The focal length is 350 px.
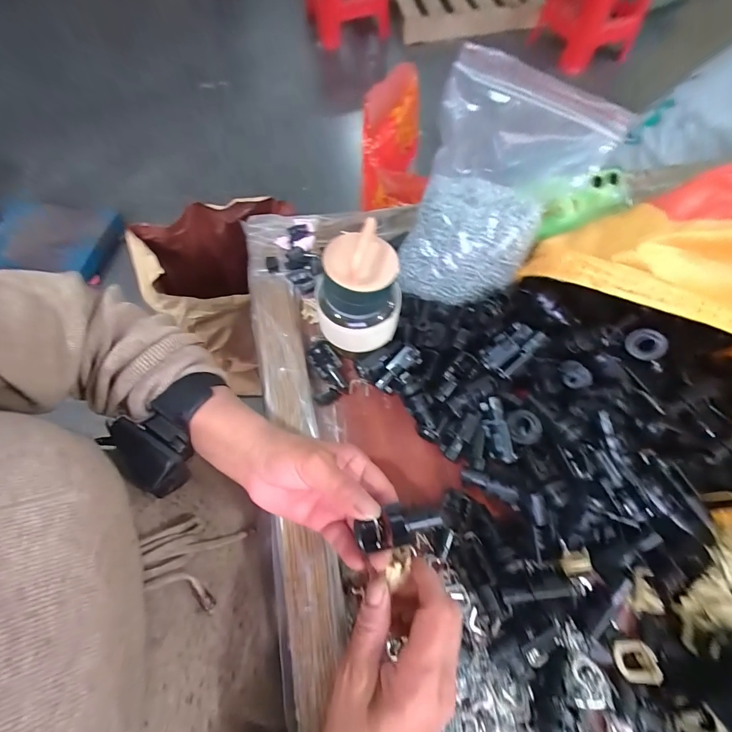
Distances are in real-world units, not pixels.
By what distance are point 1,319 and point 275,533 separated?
237 millimetres

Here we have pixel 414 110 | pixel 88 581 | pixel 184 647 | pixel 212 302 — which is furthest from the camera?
pixel 414 110

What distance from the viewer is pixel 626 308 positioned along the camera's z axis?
320 mm

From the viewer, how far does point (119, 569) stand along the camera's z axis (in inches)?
7.53

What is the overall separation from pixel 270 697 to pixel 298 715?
3.4 centimetres

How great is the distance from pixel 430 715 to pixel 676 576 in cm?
19.9

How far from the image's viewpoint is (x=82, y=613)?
164 mm

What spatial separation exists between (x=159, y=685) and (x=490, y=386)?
0.312 meters

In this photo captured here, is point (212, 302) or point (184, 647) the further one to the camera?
point (212, 302)

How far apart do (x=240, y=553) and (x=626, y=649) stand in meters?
0.304

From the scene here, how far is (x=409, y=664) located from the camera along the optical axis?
0.184 metres

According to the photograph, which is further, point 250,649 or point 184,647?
point 250,649

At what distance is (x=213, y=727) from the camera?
0.231 m

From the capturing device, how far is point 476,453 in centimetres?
30.9

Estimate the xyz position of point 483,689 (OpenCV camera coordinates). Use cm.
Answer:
(8.5, 23.4, 25.2)

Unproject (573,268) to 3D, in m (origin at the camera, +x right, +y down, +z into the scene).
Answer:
(0.168, -0.079, 0.283)

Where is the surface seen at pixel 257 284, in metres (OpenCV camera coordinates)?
(-0.120, -0.090, 0.385)

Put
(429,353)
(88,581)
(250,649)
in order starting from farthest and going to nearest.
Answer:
(429,353)
(250,649)
(88,581)

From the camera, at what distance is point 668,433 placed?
0.300m

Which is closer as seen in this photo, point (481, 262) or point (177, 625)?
point (177, 625)

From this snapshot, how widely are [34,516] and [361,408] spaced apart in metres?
0.238

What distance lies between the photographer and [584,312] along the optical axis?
327 millimetres

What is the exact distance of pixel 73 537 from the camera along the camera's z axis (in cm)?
17.4
